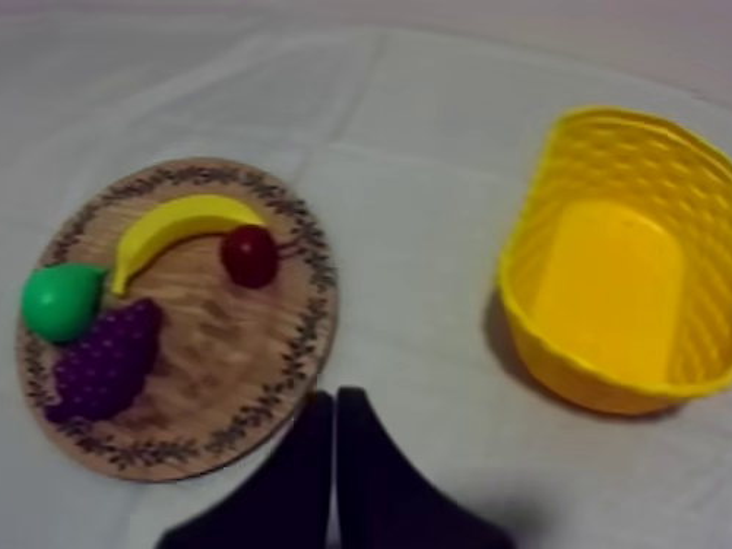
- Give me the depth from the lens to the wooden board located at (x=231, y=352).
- 0.444 m.
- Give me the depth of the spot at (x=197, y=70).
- 0.609 m.
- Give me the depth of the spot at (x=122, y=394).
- 0.413 m.
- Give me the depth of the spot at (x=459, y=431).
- 0.403 m.
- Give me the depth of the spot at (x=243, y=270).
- 0.451 m.
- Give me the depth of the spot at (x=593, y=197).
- 0.474 m.
